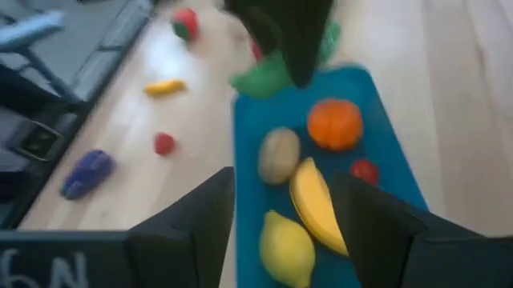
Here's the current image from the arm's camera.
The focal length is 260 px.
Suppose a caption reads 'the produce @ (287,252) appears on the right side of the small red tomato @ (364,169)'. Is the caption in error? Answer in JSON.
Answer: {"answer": "yes"}
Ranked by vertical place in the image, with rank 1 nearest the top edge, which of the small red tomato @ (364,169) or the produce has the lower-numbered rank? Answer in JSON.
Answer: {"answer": "the small red tomato"}
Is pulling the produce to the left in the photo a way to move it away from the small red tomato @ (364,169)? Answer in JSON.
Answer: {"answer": "yes"}
